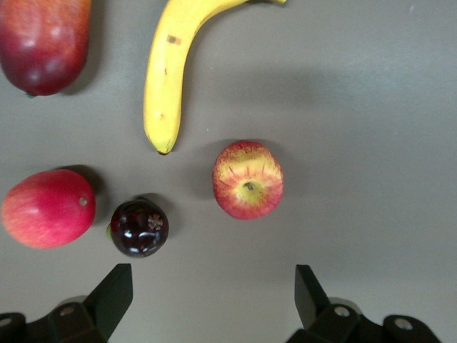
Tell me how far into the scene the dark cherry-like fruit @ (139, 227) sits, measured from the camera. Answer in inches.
10.8 inches
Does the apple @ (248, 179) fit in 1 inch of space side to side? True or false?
false
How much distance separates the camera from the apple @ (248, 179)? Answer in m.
0.248 meters
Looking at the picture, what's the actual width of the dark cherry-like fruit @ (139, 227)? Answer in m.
0.058 meters
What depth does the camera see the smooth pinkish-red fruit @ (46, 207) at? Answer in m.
0.244 meters
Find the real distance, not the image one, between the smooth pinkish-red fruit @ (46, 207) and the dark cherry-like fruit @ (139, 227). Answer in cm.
8.2 centimeters
